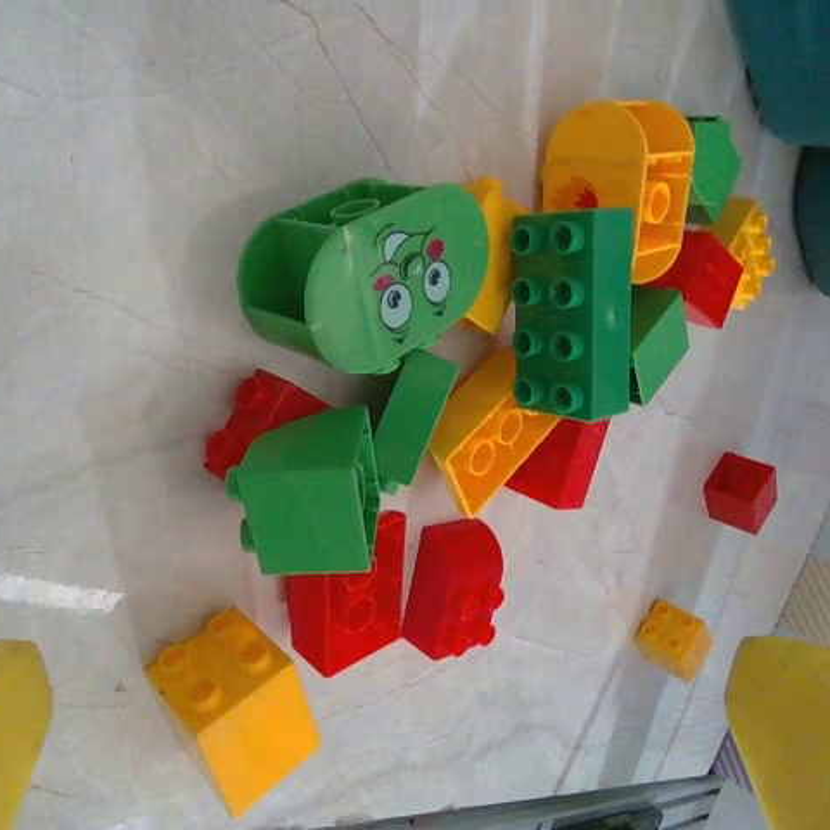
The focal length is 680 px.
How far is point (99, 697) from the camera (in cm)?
18.5
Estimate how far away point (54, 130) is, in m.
0.138
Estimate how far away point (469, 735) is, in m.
0.329
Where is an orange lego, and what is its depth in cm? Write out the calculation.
Location: (227, 682)
Edge pixels: (199, 634), (284, 775)
Apparent span = sqrt((284 - 199)**2 + (775 - 634)**2) = 165 px
True span ~ 4.7 cm
Distance from the camera = focal length * true span / apparent span = 680 * 4.7 / 165 = 19.4 cm
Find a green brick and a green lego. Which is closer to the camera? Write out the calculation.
Green brick: at (573, 258), depth ~ 20.0 cm
Green lego: at (353, 277), depth ~ 16.0 cm
Comparison: 16.0 < 20.0
Closer to the camera: green lego
